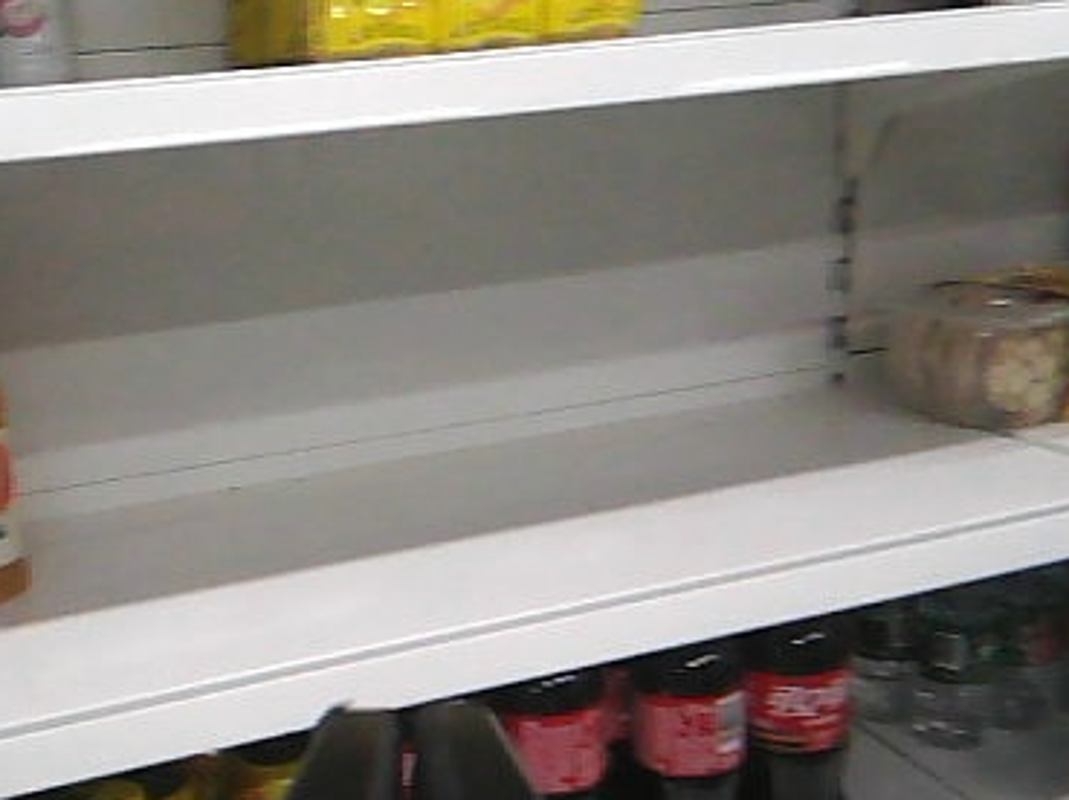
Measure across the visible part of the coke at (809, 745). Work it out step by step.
Physical size ≈ 6.6 cm
Edge pixels: (752, 744), (845, 747)
Size in pixels = sqrt((845 - 752)^2 + (747 - 744)^2) = 93 px
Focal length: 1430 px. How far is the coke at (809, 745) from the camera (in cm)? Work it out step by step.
Distance from the camera = focal length * physical size / size in pixels = 1430 * 6.6 / 93 = 101.5 cm
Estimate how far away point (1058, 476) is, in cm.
93.4
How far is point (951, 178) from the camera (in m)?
1.192
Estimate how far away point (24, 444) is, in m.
1.001
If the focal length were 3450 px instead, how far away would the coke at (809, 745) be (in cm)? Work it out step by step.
Distance from the camera = focal length * physical size / size in pixels = 3450 * 6.6 / 93 = 244.8 cm
